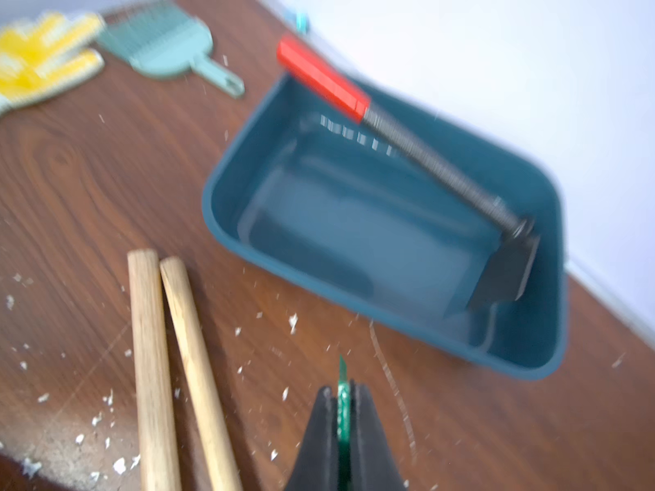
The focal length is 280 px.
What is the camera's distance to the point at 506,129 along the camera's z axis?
13.72 inches

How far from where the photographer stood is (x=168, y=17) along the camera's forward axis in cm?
44.3

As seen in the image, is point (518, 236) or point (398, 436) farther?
point (518, 236)

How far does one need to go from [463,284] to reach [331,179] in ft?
0.669

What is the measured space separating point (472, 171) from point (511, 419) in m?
0.271

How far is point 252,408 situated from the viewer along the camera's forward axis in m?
0.250

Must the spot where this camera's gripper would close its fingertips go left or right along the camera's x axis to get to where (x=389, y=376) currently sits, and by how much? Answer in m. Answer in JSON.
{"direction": "right", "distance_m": 0.061}

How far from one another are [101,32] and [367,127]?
414 mm

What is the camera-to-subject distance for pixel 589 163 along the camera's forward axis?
1.006ft

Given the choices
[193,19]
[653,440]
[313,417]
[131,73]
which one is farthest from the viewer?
[193,19]

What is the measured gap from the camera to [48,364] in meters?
0.244

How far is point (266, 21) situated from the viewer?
19.42 inches

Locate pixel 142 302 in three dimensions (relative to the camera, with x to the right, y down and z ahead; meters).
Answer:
(-0.167, 0.048, 0.254)

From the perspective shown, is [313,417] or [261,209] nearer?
[313,417]

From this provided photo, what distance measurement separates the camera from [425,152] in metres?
0.324

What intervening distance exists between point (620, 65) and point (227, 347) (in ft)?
1.459

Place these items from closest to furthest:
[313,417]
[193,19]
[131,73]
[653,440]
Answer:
[313,417], [653,440], [131,73], [193,19]

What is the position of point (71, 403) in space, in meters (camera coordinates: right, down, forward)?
(-0.214, 0.123, 0.235)

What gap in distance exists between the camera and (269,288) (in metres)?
0.300

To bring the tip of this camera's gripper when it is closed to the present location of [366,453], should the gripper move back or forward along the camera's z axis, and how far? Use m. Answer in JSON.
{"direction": "back", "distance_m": 0.029}

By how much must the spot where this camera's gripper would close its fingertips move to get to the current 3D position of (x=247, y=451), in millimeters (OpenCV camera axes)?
(-72, 115, 143)

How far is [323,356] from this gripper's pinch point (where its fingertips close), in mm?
191

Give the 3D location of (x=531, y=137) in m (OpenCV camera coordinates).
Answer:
(0.253, -0.124, 0.334)

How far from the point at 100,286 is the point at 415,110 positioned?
386 millimetres

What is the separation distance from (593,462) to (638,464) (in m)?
0.054

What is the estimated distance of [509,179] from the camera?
0.347 m
